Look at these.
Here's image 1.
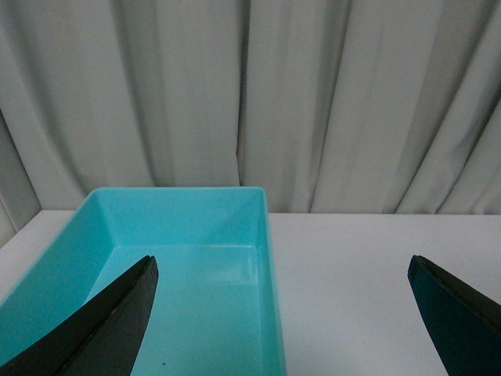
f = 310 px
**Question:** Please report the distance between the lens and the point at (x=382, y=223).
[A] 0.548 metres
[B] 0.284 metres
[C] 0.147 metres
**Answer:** A

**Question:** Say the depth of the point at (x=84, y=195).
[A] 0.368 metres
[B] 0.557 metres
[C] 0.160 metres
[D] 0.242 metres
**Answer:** B

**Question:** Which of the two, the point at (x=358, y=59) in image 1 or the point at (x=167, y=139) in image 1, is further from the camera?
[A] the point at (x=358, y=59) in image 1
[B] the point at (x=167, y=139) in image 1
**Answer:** B

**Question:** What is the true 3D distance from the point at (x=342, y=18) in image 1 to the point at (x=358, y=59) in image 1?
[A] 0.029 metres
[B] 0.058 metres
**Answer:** B

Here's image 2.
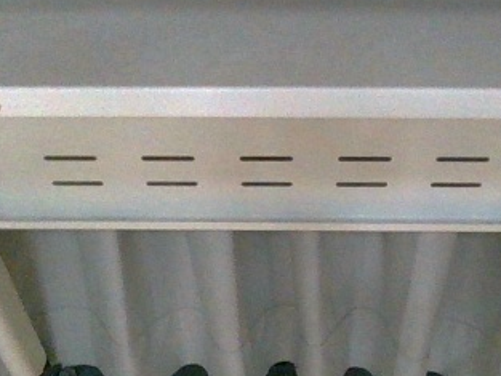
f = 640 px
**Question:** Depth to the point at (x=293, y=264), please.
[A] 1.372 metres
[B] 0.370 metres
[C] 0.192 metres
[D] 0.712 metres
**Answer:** D

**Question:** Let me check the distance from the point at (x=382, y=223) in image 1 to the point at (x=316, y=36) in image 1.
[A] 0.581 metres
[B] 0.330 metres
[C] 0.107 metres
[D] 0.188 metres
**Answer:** B

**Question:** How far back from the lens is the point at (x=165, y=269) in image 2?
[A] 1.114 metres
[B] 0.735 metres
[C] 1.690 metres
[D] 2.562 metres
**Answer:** B

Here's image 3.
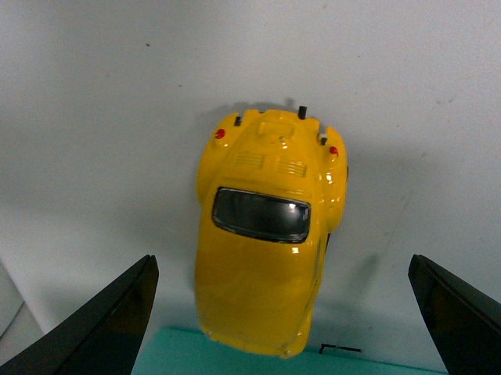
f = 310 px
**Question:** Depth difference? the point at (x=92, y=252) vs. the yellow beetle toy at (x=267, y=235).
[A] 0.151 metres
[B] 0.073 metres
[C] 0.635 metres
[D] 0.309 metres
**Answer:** B

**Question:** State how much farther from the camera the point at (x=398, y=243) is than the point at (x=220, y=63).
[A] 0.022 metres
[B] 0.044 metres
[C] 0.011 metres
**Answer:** A

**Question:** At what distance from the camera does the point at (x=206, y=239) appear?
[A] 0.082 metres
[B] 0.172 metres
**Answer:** A

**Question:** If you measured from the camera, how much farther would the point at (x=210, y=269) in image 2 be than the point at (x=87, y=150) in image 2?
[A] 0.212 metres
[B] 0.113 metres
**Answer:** B

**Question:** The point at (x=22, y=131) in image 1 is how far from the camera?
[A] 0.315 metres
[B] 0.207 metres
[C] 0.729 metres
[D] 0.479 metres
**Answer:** D

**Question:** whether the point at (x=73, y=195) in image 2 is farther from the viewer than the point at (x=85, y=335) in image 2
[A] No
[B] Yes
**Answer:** A

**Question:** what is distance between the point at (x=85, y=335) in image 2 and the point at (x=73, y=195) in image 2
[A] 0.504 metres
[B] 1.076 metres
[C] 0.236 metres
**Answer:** C

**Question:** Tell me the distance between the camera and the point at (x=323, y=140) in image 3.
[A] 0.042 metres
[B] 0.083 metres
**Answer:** B

